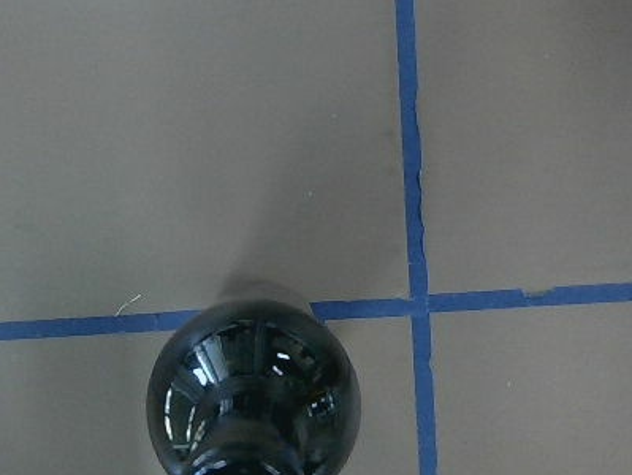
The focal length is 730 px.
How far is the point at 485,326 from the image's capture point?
15.79 inches

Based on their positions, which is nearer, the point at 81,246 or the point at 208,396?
the point at 208,396

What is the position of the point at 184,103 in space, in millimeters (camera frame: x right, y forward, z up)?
(-71, 394, 73)

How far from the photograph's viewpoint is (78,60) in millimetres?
392

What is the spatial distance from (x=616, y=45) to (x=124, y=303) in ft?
0.98

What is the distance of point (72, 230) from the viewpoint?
39.2 centimetres

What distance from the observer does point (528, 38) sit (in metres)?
0.40

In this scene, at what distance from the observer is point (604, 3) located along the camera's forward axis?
402 mm

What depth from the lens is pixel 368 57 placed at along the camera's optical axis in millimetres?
398

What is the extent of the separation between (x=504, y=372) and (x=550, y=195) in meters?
0.10

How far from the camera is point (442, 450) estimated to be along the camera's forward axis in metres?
0.40

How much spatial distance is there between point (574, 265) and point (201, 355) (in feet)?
0.80

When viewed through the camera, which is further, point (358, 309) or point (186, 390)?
point (358, 309)

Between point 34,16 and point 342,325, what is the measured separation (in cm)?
23.8

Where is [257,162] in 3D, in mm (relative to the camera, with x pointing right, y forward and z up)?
(-32, 396, 41)

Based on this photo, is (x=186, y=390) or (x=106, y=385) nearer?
(x=186, y=390)

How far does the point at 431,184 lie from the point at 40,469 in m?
0.27

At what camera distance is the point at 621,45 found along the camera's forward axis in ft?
1.32

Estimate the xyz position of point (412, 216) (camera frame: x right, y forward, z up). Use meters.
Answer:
(0.052, 0.399, 0.011)

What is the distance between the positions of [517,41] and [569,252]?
11.6 cm

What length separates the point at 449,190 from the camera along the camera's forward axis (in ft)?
1.31
